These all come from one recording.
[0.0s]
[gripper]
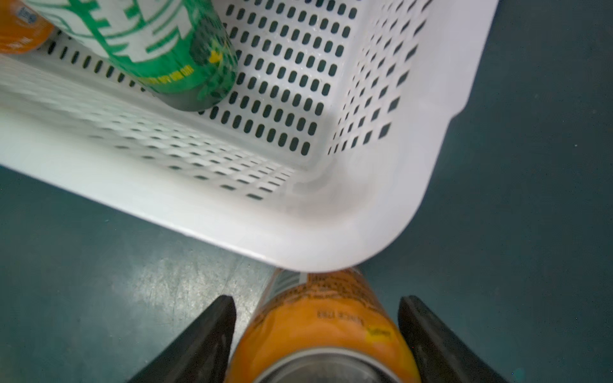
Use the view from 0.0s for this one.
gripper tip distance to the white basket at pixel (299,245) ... 4.6 centimetres
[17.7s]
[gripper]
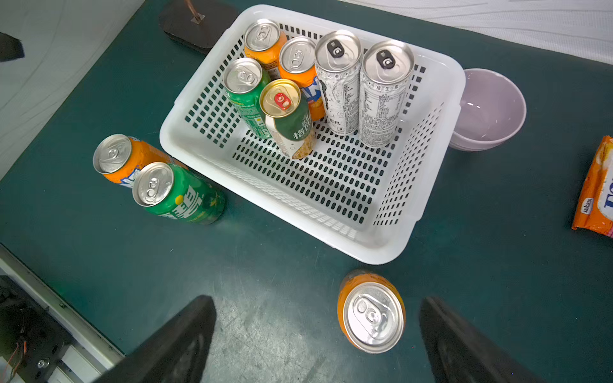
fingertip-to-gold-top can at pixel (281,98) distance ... 24.2 centimetres
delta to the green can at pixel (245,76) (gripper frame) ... 9.3 centimetres left, then 8.3 centimetres up, then 25.9 centimetres forward
